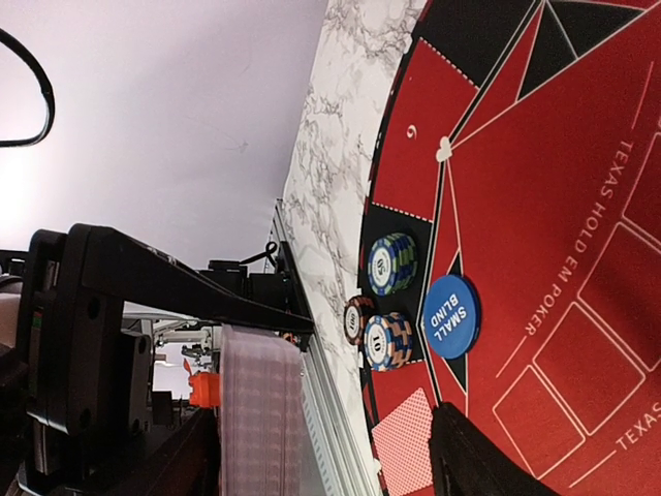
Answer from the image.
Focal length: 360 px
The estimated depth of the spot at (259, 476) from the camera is 6.3 cm.
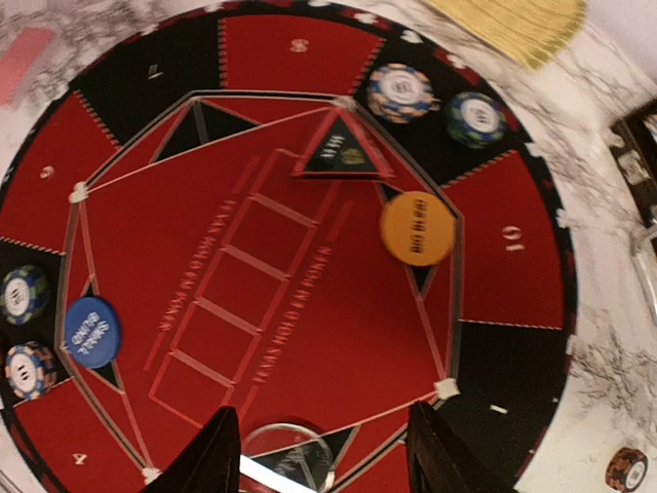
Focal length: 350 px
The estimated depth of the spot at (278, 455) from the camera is 19.4 cm.
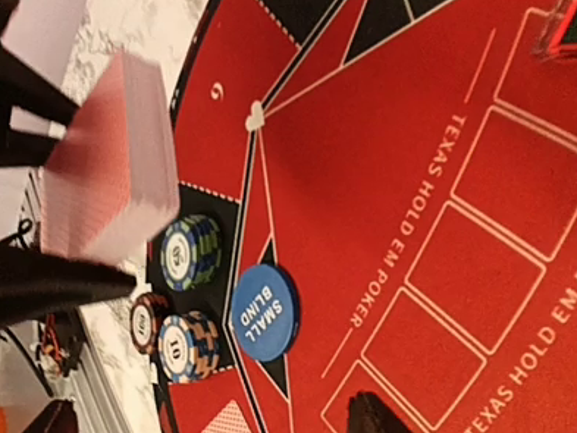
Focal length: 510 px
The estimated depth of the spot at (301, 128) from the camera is 24.0 cm.
